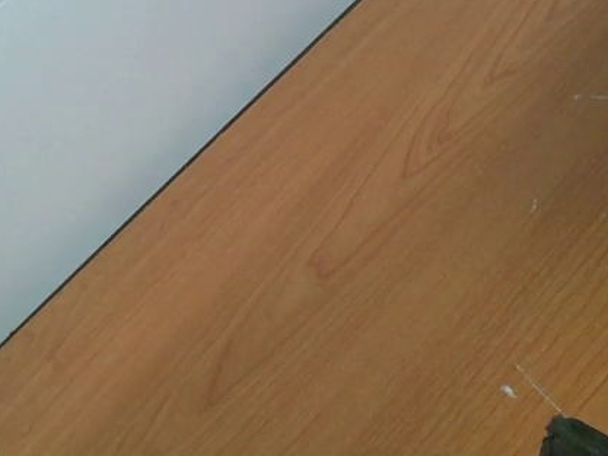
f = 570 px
| distance from camera to the spot at pixel (410, 312) | 13.0 inches. |
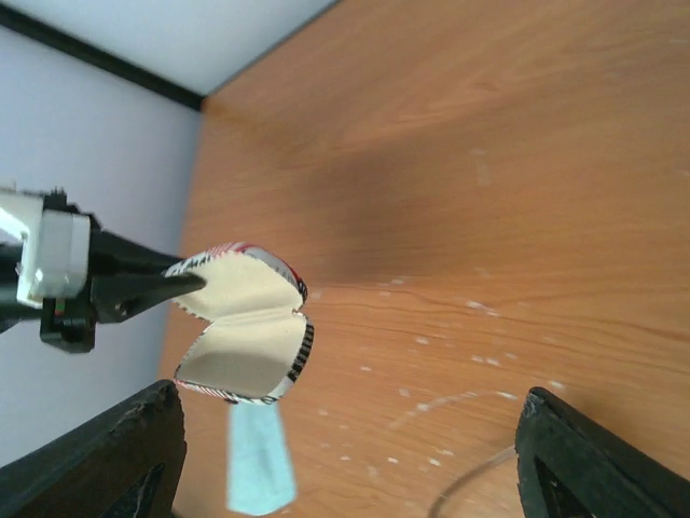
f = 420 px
| distance from camera to the spot at pixel (419, 440) | 13.1 inches. |
